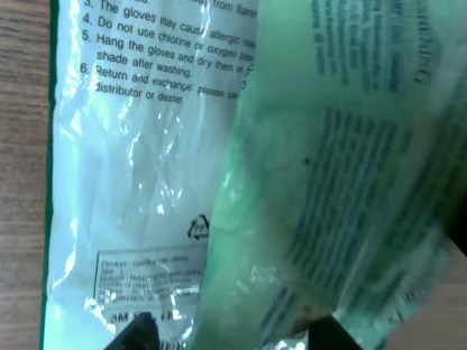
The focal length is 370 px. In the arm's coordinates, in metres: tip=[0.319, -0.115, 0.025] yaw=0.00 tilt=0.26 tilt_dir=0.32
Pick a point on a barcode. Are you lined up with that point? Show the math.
Barcode: pixel (170, 348)
Going straight down, the gripper lands at: (221, 306)
Error right in the picture ≈ -0.015 m
Error up in the picture ≈ -0.023 m
Picture right, in the arm's axes = (cos(yaw), sin(yaw)) = (cos(0.00), sin(0.00)) = (1.000, 0.000)
Picture up, in the arm's axes = (-sin(yaw), cos(yaw)) = (0.000, 1.000)
Move = error right * picture right + error up * picture up = -0.015 * (1.000, 0.000) + (-0.023) * (0.000, 1.000) = (-0.015, -0.023) m
Target = tip + move = (0.319, -0.115) + (-0.015, -0.023) = (0.304, -0.138) m
Length of the move = sqrt((-0.015)^2 + (-0.023)^2) = 0.027 m
Lined up (within 0.02 m)? 0.027 >= 0.02, so no
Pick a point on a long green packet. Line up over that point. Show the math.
Long green packet: pixel (376, 123)
Going straight down, the gripper lands at: (221, 306)
Error right in the picture ≈ 0.037 m
Error up in the picture ≈ 0.052 m
Picture right, in the arm's axes = (cos(yaw), sin(yaw)) = (cos(0.00), sin(0.00)) = (1.000, 0.000)
Picture up, in the arm's axes = (-sin(yaw), cos(yaw)) = (0.000, 1.000)
Move = error right * picture right + error up * picture up = 0.037 * (1.000, 0.000) + 0.052 * (0.000, 1.000) = (0.037, 0.052) m
Target = tip + move = (0.319, -0.115) + (0.037, 0.052) = (0.356, -0.063) m
Length of the move = sqrt(0.037^2 + 0.052^2) = 0.064 m
Lined up already (within 0.02 m)? 0.064 >= 0.02, so no
